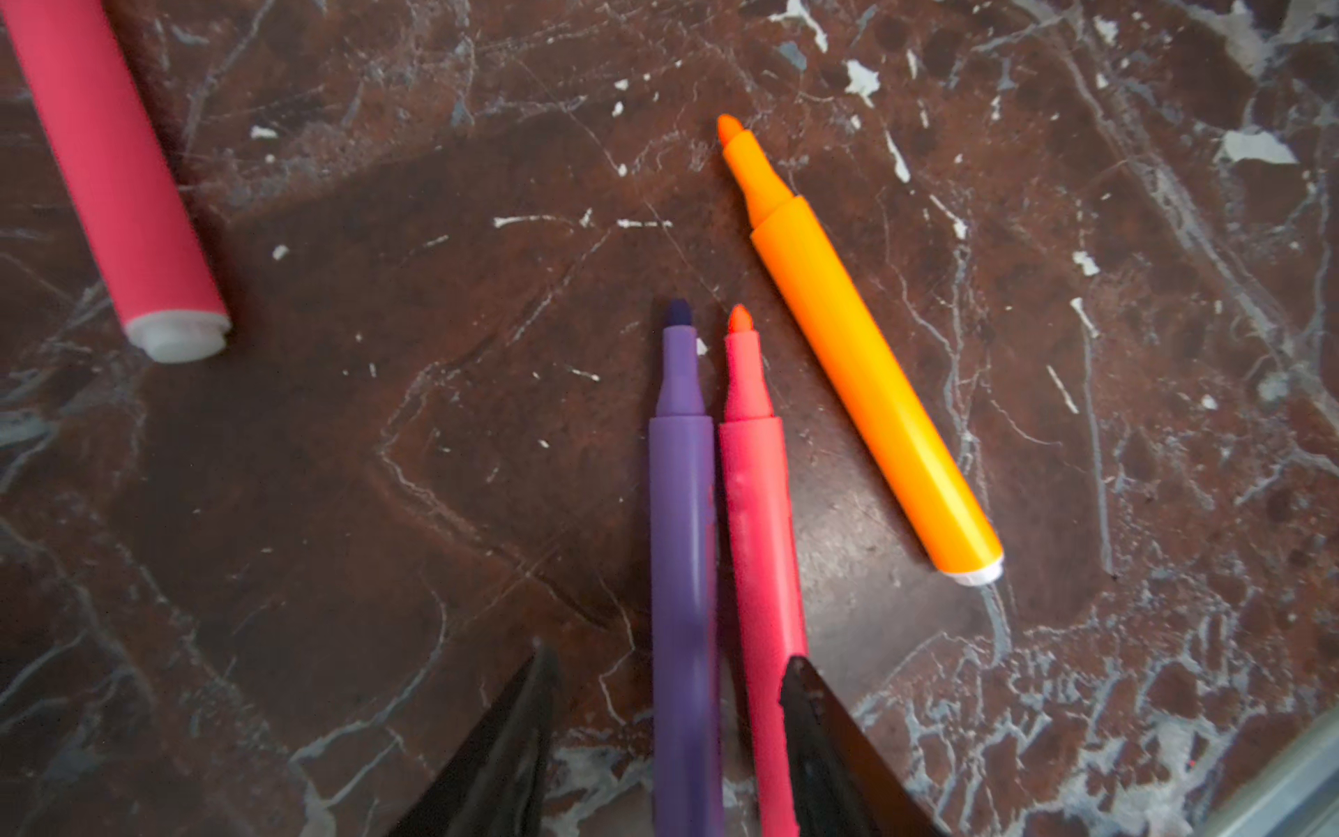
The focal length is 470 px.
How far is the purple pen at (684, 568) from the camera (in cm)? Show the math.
Real size ≈ 1.5 cm
Edges: (650, 569), (716, 568)
Size in the image = sqrt((716 - 650)^2 + (569 - 568)^2) = 66 px
Depth = focal length * real size / size in the image = 470 * 1.5 / 66 = 10.7 cm
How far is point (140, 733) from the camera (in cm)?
9.8
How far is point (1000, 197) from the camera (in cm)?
13.3
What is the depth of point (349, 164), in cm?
10.8
